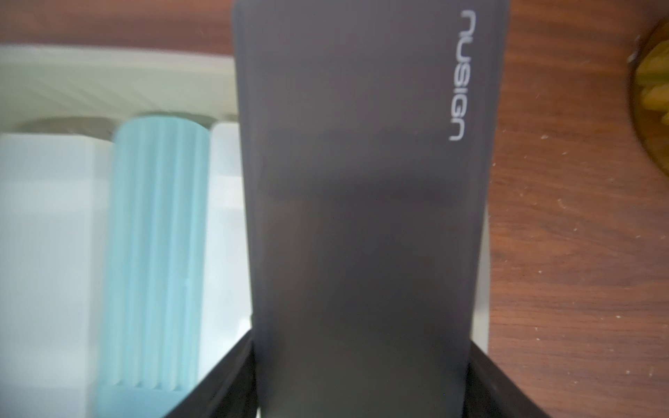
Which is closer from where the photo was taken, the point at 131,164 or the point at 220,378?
the point at 220,378

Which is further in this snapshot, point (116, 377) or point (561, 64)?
point (561, 64)

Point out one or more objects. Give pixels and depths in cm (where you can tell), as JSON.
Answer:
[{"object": "translucent white case", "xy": [223, 217], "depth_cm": 16.2}, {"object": "dark grey pencil case", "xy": [361, 181]}]

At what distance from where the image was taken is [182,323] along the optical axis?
161 millimetres

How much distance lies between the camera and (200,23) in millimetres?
194

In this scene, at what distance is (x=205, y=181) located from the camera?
0.542 ft

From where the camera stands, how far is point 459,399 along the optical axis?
6.4cm

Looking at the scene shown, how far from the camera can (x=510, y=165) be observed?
187 millimetres

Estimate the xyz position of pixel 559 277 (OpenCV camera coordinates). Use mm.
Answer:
(170, 49, 182)

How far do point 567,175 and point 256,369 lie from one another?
24.5 centimetres

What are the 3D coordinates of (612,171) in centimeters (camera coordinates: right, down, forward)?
(21.4, -2.9, 18.5)

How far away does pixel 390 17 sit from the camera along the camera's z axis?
0.057 metres

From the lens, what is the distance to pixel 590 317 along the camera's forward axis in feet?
0.594

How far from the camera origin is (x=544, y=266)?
7.20 inches

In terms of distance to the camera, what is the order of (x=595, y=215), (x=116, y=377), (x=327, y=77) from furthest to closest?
(x=595, y=215), (x=116, y=377), (x=327, y=77)

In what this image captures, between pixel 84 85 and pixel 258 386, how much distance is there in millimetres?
203

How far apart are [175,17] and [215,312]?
22.3 centimetres

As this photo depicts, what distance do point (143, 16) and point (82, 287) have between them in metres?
0.204
